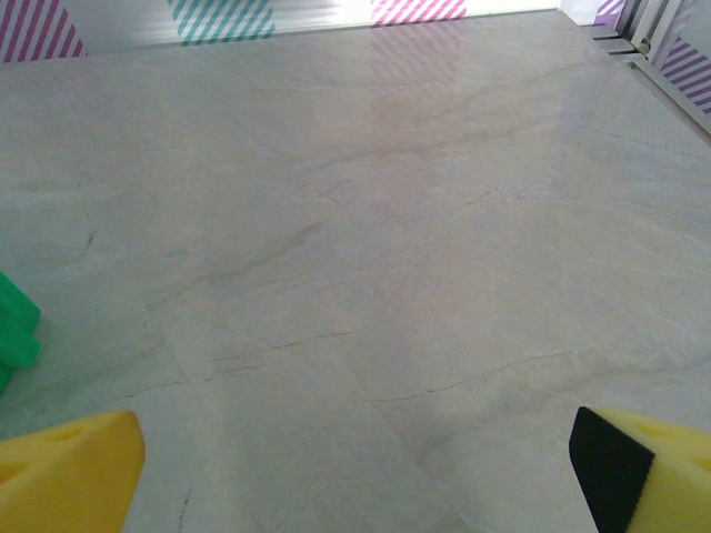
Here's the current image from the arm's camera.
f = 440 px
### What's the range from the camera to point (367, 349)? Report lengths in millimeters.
Somewhere near 185 mm.

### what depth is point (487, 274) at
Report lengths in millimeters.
Roughly 207 mm from the viewpoint.

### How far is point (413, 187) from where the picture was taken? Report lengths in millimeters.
250 mm.

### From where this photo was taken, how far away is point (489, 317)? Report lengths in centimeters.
The camera is 19.2 cm from point (489, 317).

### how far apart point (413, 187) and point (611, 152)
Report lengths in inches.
I'd say 4.9 in.

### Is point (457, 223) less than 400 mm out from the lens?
Yes.

